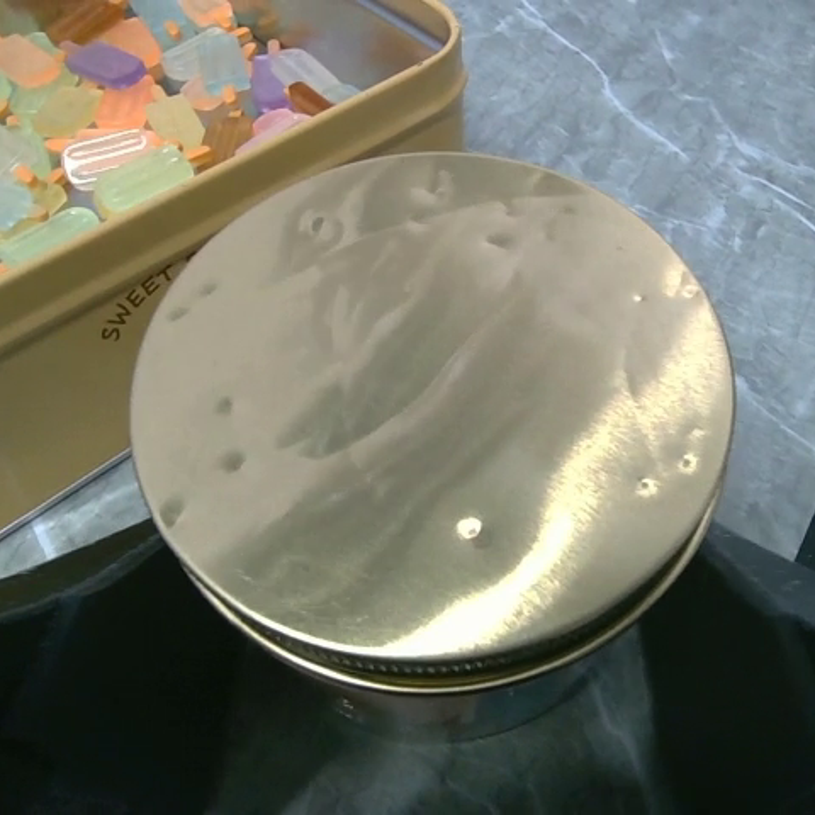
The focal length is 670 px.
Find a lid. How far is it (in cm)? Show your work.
Location: (432, 389)
Opposite edges: (133, 411), (732, 411)
Size in pixels = 732 − 133 = 599 px
Actual size ≈ 7.8 cm
Depth = focal length × actual size / size in pixels = 670 × 7.8 / 599 = 8.7 cm
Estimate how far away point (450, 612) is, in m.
0.07
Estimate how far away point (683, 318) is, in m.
0.09
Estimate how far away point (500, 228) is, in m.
0.10
